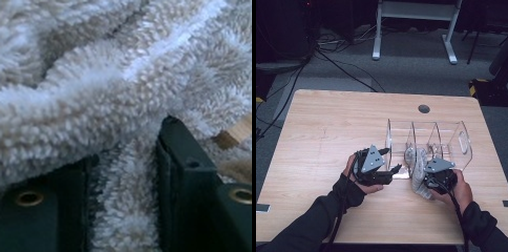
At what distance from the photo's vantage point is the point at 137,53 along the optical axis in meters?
0.078

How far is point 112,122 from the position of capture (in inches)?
2.95

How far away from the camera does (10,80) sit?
66 millimetres

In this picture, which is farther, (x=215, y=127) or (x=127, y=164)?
(x=215, y=127)

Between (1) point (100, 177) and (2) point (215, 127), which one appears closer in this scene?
(1) point (100, 177)

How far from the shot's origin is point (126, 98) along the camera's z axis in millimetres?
75

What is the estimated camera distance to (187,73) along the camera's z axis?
8.6 cm

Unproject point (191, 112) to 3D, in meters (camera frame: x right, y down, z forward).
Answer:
(0.019, -0.004, 0.106)

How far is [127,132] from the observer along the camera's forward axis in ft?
0.262

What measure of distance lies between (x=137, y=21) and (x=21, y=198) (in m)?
0.046

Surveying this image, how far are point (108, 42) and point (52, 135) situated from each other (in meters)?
0.025

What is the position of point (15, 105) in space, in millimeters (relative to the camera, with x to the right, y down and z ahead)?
(-21, -4, 64)

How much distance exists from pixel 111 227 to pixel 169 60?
0.130 ft

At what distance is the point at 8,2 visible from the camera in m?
0.066

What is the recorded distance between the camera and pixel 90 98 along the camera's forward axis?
0.071 m

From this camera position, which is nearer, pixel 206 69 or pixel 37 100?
pixel 37 100

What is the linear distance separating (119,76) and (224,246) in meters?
0.039

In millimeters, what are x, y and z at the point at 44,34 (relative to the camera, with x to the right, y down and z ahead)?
(-17, -19, 69)

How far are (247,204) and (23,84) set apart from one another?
4.8 centimetres

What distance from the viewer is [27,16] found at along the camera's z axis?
6.7 cm

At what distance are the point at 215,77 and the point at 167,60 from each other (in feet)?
0.083
